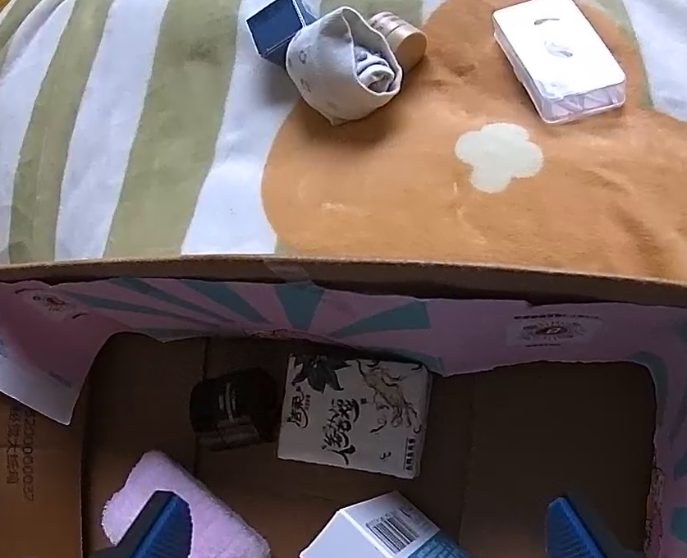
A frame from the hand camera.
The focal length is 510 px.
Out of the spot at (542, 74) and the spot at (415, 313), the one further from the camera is the spot at (542, 74).
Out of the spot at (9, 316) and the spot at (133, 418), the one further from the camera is the spot at (133, 418).
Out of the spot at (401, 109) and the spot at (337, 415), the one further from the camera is the spot at (401, 109).
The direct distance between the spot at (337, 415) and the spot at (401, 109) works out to 0.169 metres.
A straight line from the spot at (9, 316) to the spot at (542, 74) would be 0.285 metres long.
